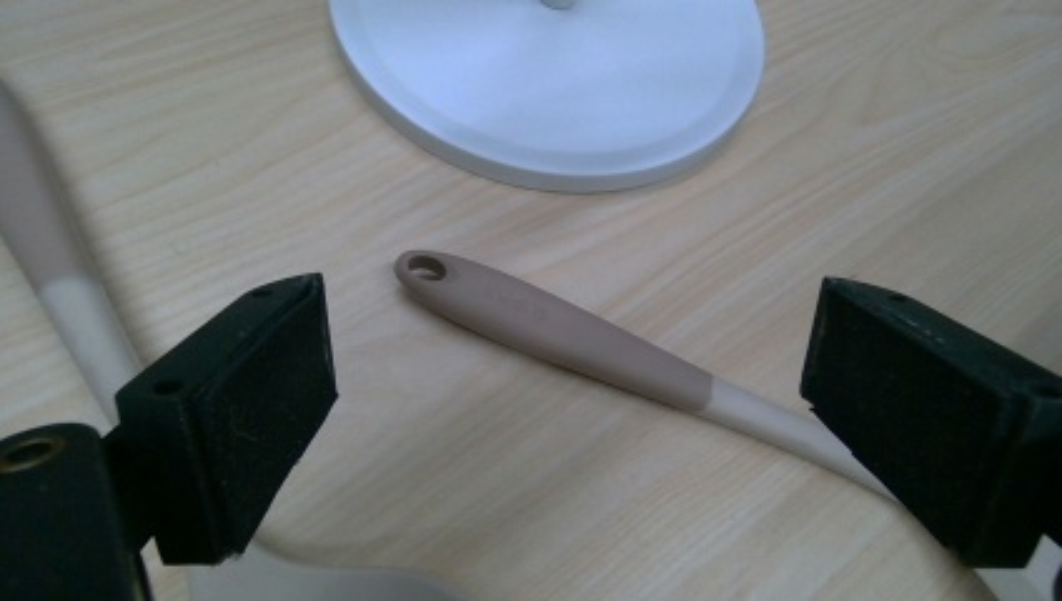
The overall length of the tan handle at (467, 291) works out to 12 cm.
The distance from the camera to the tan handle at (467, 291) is 19 cm.
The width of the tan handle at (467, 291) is 2 cm.
